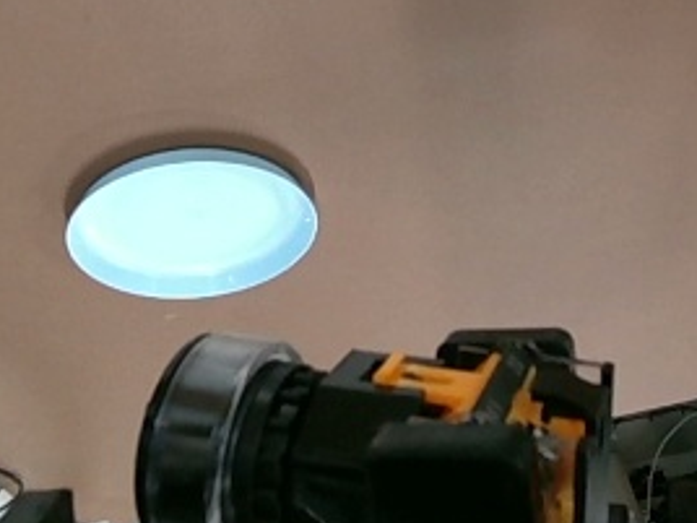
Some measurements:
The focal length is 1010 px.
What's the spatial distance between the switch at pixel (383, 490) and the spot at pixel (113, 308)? Roughly 70.8 centimetres
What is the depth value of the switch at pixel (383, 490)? Roughly 22.6 centimetres
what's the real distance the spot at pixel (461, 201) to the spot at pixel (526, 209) Roughly 6.5 centimetres
